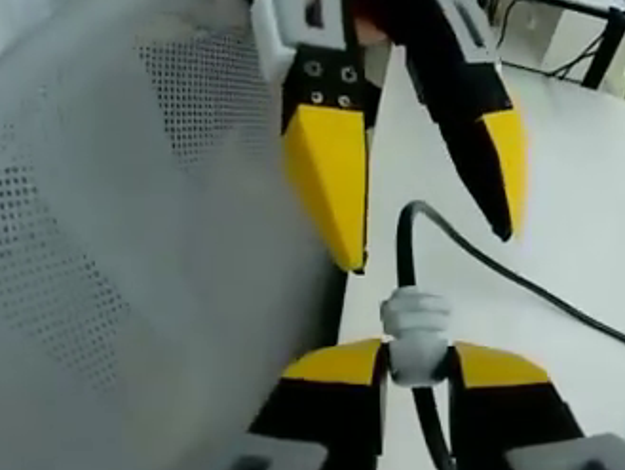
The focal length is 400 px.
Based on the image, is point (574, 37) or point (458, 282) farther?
point (574, 37)

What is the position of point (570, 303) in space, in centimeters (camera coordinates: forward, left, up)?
(29.1, -21.6, -6.8)

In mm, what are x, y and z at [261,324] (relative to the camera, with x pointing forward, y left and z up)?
(267, 36, -60)

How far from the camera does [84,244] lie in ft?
0.52

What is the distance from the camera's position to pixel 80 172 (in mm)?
155

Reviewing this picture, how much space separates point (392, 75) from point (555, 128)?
0.725 ft

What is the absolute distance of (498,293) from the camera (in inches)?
11.91

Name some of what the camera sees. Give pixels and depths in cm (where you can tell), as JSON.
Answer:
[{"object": "gland", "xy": [416, 324], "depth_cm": 12.2}, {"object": "black cable", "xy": [578, 316]}]

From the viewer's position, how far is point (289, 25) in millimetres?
120

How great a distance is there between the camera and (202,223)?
0.22 metres

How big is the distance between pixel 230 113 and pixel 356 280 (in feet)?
0.52

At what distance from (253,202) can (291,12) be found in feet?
0.49

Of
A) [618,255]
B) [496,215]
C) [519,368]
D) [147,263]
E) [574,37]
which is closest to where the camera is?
[519,368]

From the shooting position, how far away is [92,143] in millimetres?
159

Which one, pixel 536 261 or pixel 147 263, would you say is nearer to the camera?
pixel 147 263

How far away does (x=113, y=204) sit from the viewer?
0.563ft

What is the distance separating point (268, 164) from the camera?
270 mm

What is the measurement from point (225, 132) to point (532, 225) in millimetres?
286
